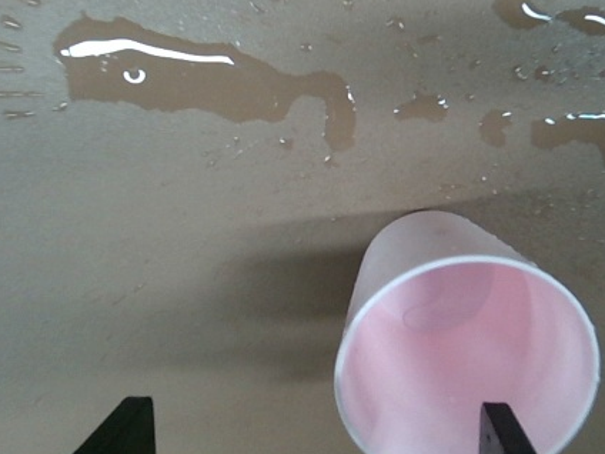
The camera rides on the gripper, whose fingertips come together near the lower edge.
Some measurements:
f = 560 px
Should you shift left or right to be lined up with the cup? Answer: right
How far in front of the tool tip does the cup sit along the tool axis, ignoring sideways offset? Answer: 79 millimetres
